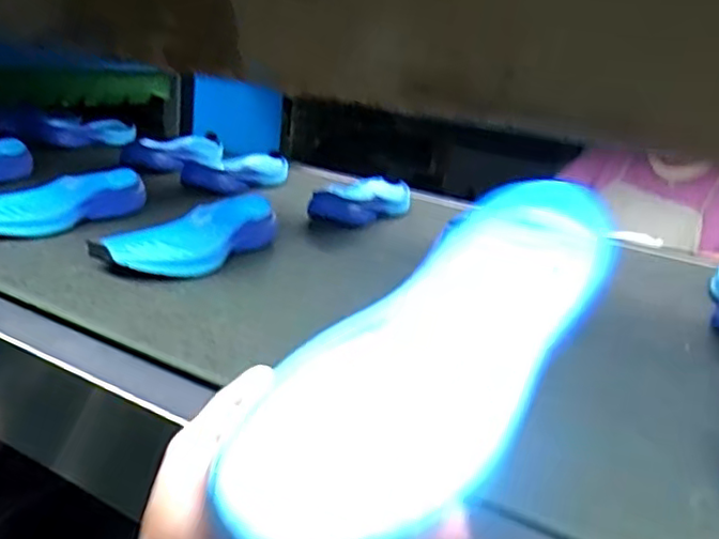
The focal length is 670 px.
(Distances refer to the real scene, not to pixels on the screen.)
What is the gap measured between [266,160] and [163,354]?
2.187 ft

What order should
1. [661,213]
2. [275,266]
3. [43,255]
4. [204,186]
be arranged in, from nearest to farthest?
1. [43,255]
2. [275,266]
3. [204,186]
4. [661,213]

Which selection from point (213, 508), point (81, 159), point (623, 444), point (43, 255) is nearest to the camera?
point (213, 508)

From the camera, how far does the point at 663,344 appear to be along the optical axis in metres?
0.626

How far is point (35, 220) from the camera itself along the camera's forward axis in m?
0.719

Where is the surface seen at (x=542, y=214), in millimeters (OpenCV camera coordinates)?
(100, -30, 365)

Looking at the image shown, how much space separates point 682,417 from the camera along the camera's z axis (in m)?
0.497

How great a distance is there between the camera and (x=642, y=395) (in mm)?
509

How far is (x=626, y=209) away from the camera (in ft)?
4.269

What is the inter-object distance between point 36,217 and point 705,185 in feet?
3.853

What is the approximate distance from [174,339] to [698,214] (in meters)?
1.106

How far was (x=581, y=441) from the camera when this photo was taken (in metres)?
0.432

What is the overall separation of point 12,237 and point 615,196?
1077mm

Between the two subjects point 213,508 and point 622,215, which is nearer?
point 213,508

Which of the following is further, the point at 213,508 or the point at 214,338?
the point at 214,338

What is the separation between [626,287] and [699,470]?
347 mm

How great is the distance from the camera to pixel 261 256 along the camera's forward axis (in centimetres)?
76.2

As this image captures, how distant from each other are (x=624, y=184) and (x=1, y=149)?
1.140 meters

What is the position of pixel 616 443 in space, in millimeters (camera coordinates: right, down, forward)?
(170, 115, 443)

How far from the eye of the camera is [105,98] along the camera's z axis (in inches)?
47.34

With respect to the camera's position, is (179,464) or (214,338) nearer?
(179,464)

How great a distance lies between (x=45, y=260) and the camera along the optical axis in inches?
25.61

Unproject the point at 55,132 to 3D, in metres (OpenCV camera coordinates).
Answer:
(-0.517, -0.233, 1.129)
